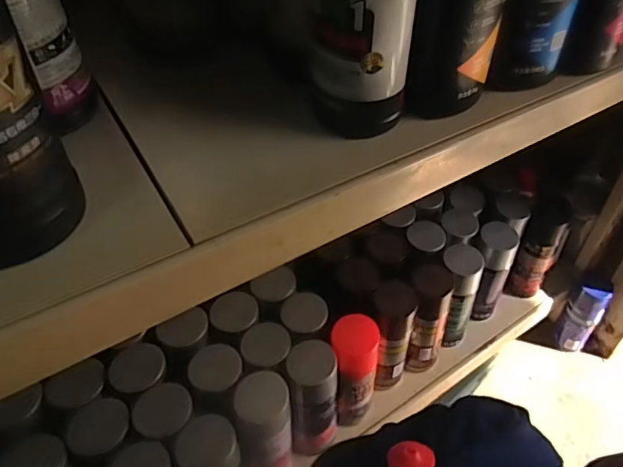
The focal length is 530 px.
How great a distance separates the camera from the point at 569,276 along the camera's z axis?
3.224 feet

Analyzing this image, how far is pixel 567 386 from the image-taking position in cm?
101.4

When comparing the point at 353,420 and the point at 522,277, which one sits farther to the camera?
the point at 522,277

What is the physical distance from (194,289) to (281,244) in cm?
6.6

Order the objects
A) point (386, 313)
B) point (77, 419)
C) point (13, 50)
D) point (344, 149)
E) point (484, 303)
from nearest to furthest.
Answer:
point (13, 50), point (344, 149), point (77, 419), point (386, 313), point (484, 303)

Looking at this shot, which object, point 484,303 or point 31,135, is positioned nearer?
point 31,135

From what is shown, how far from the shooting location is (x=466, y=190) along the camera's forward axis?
885mm

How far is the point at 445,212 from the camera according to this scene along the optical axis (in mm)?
883

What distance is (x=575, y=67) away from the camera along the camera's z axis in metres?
0.516

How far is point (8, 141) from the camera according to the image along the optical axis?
307 mm

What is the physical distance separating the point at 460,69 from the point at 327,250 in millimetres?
423

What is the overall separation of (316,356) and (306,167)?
32.0 cm

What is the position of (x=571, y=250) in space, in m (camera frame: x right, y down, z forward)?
(0.493, 0.034, 0.955)

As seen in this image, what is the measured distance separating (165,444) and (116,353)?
0.410ft

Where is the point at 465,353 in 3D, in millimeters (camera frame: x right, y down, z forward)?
(266, 201, 909)

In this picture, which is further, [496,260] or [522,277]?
[522,277]

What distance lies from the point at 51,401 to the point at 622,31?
0.745 meters

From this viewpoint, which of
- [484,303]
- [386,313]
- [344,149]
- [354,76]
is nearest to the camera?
[354,76]

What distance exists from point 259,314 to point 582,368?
0.684m

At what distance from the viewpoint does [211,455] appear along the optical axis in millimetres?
631

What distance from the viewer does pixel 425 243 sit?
813 millimetres

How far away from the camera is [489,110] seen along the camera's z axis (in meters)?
0.470

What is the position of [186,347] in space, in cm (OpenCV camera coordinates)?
(-14.9, 13.7, 71.8)
